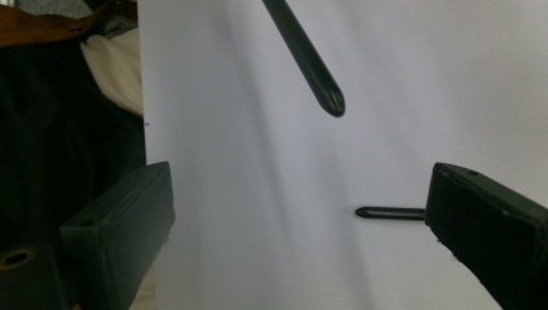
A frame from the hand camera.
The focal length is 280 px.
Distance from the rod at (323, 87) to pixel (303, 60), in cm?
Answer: 1.2 centimetres
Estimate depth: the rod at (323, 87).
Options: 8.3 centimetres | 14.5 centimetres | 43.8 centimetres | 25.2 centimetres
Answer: 8.3 centimetres
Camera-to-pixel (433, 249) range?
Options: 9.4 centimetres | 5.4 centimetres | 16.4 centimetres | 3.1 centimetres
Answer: 16.4 centimetres
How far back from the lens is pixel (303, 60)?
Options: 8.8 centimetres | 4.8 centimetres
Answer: 8.8 centimetres
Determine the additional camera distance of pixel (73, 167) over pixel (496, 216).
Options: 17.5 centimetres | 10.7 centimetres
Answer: 17.5 centimetres
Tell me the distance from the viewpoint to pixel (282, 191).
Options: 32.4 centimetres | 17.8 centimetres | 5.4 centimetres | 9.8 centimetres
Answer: 17.8 centimetres
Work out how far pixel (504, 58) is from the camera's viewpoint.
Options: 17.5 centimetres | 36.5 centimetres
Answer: 17.5 centimetres
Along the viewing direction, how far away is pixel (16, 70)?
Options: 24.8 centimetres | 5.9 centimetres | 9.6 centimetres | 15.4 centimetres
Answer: 24.8 centimetres
